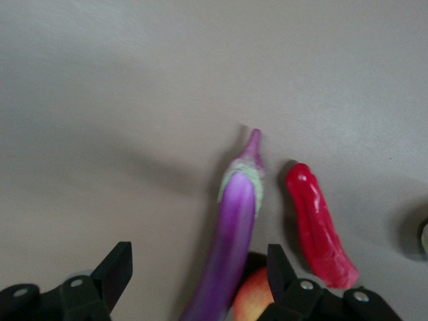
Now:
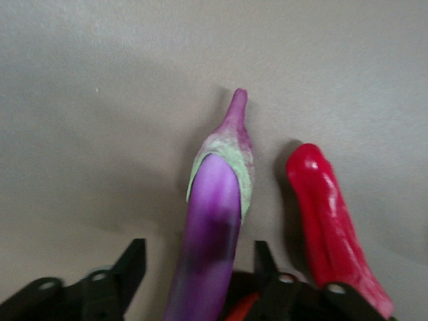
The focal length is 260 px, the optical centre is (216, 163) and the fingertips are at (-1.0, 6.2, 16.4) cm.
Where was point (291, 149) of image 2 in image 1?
[289, 166]
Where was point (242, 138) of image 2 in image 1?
[257, 161]
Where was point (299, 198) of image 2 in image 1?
[294, 200]
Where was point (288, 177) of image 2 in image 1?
[287, 186]
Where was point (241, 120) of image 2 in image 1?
[256, 149]
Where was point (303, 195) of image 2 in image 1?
[297, 198]
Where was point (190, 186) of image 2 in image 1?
[221, 192]
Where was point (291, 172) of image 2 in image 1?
[289, 183]
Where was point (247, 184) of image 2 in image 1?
[260, 191]
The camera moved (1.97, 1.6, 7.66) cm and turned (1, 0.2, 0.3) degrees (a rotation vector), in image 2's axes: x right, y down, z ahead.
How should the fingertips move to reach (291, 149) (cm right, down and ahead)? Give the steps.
Same point in image 1: (289, 166)
Lens distortion: small
Without the rotation = (289, 166) rotated by (-1, -0.2, -0.3) degrees = (288, 170)
Disparity in y = 170 - 149 = 21 px
Pixels from centre = 170 - 163 = 7 px
Depth = (focal length * move down - pixels from centre * move ahead) / disparity = (260 * 1.6 - 7 * 7.66) / 21 = (416 - 53.62) / 21 = 362.38 / 21 = 17.3 cm
Right of the camera = (x - centre x) * depth / focal length = (291 - 216) * 17.3 / 260 = 5.0 cm
Down from the camera = (y - centre y) * depth / focal length = (149 - 163) * 17.3 / 260 = -0.9 cm
From the fingertips = (right, down, depth) - fingertips = (5.0, -0.9, 17.3) - (-1.0, 6.2, 16.4) = (6.0, -7.1, 0.9) cm
Between the fingers? no
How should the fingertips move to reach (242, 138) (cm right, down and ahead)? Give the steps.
Same point in image 1: (257, 161)
Lens distortion: small
Without the rotation = (257, 161) rotated by (-1, -0.2, -0.3) degrees = (256, 165)
Disparity in y = 165 - 138 = 27 px
Pixels from centre = 165 - 163 = 2 px
Depth = (focal length * move down - pixels from centre * move ahead) / disparity = (260 * 1.6 - 2 * 7.66) / 27 = (416 - 15.32) / 27 = 400.68 / 27 = 14.8 cm
Right of the camera = (x - centre x) * depth / focal length = (242 - 216) * 14.8 / 260 = 1.5 cm
Down from the camera = (y - centre y) * depth / focal length = (138 - 163) * 14.8 / 260 = -1.4 cm
From the fingertips = (right, down, depth) - fingertips = (1.5, -1.4, 14.8) - (-1.0, 6.2, 16.4) = (2.5, -7.6, -1.6) cm
Between the fingers? no
